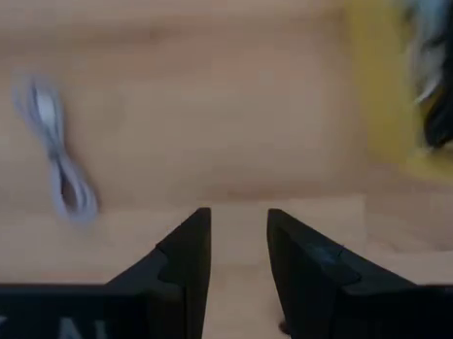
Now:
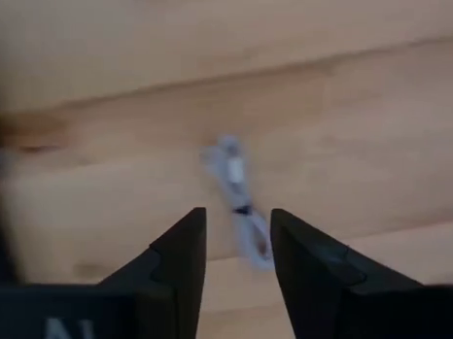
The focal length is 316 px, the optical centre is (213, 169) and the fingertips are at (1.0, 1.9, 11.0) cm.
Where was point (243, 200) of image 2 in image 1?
[52, 145]
